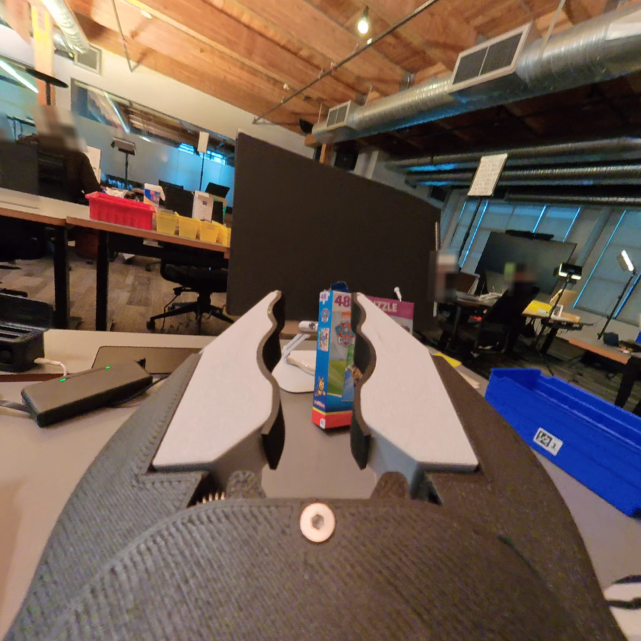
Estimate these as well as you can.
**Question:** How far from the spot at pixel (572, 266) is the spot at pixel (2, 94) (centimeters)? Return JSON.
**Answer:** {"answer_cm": 829.5}

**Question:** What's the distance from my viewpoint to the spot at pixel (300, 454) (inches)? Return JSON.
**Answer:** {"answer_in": 15.5}

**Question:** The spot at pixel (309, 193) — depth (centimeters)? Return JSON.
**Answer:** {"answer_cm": 50.2}

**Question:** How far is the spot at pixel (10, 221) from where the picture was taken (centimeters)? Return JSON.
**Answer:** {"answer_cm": 126.7}

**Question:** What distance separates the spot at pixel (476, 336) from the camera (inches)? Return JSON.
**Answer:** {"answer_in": 96.3}

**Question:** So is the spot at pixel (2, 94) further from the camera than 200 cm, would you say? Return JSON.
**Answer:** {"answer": true}

